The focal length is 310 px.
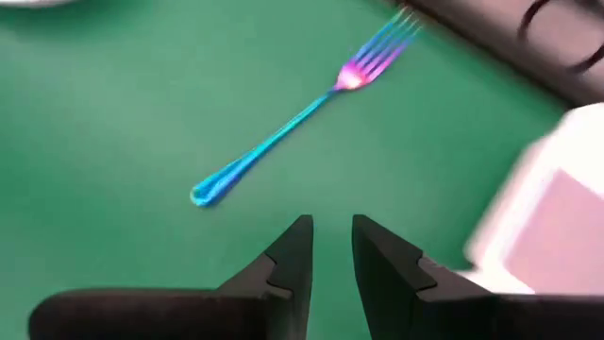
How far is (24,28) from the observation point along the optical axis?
0.708 ft

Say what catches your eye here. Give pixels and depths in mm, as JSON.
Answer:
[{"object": "slim iridescent fork", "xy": [353, 76], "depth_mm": 222}]

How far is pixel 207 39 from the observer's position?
22.1cm

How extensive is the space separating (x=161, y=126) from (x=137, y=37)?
0.070m

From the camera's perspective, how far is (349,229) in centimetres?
20.7

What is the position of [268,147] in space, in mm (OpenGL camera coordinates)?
(-25, 16, -212)

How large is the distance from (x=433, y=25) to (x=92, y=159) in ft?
0.869

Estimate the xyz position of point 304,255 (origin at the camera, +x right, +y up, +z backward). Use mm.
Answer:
(0, -20, -73)

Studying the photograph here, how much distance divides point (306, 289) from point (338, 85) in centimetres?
17.2

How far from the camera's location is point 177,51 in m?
0.219

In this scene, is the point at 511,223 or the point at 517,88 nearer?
the point at 511,223

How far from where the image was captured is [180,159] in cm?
20.9

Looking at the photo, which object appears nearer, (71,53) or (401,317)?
(401,317)

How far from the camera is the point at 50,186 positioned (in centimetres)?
20.2

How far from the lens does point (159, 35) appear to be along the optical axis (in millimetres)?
220

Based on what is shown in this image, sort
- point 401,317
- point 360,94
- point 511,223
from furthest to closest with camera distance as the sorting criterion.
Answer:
point 360,94, point 511,223, point 401,317

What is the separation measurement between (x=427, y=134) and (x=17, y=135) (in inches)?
11.17

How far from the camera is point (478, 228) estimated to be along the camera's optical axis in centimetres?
21.0
